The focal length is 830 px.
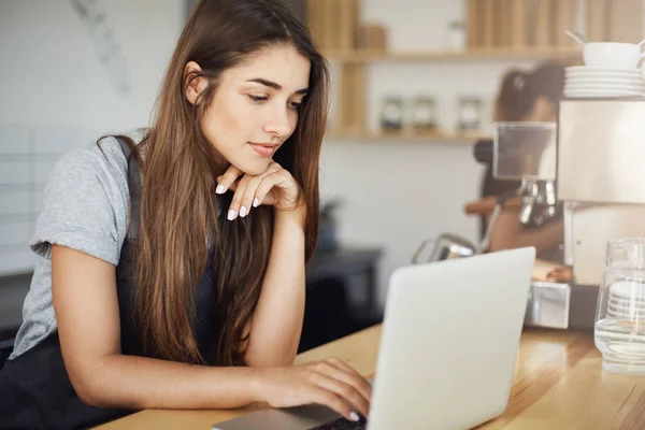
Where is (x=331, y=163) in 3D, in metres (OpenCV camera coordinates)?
(0.05, -0.27, 4.32)

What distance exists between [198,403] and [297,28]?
0.66 metres

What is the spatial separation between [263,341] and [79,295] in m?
0.37

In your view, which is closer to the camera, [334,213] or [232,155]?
[232,155]

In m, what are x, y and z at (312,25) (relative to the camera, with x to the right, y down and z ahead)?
(-0.05, -0.97, 4.23)

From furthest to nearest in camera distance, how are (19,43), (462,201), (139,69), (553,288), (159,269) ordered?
(462,201) > (139,69) > (19,43) > (553,288) > (159,269)

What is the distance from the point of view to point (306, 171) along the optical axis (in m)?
1.57

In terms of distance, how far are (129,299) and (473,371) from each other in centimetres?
63

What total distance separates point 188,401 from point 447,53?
2961 millimetres

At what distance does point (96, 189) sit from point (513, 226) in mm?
1048

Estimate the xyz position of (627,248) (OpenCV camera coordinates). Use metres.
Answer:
(0.49, 0.05, 1.33)

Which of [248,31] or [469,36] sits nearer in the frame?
[248,31]

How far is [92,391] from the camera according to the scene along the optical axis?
1.23m

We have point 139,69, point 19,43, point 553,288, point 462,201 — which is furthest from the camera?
point 462,201

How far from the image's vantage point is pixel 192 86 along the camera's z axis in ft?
4.68

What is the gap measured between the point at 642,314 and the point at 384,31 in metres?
2.96

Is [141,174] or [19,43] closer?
[141,174]

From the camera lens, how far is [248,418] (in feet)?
3.49

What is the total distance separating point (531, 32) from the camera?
12.2ft

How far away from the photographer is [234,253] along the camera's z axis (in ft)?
5.05

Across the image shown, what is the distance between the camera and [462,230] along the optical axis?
4.05 meters

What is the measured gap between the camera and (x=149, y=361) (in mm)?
1210

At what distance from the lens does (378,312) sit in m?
4.12
